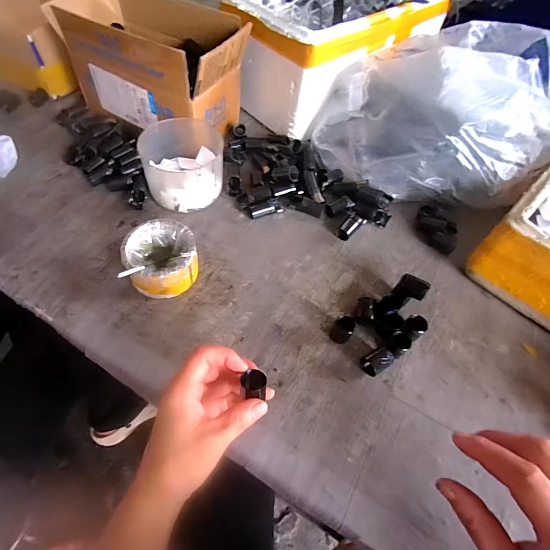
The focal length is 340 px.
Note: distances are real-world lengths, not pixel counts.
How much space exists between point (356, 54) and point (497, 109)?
0.216 m

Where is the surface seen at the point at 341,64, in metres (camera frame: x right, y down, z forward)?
(0.095, -0.315, 0.529)

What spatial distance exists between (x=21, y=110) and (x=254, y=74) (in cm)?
42.8

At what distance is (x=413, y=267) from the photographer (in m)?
0.477

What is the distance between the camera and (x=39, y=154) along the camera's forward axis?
1.704 feet

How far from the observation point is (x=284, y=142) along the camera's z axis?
564mm

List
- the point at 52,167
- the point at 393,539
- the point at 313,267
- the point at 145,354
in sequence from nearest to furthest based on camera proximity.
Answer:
the point at 393,539, the point at 145,354, the point at 313,267, the point at 52,167

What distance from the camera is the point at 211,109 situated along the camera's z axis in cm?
50.6

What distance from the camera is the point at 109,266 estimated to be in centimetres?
42.7

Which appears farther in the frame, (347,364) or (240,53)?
(240,53)

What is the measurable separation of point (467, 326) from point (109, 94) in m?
0.620

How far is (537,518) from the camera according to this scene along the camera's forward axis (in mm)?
204

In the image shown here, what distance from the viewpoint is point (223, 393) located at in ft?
1.052

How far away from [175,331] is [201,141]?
0.293m

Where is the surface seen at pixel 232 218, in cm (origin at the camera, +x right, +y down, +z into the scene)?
(-6.5, -8.1, 49.0)

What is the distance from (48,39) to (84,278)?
0.433 m

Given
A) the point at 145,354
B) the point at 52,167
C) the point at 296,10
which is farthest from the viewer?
the point at 296,10

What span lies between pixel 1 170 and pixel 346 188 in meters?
0.532

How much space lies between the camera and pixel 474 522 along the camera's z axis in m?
0.230

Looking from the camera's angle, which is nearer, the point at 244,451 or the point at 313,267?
the point at 244,451

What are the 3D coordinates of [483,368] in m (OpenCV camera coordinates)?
(0.229, 0.105, 0.409)

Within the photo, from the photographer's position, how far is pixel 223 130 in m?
0.561

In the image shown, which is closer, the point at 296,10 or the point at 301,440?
the point at 301,440
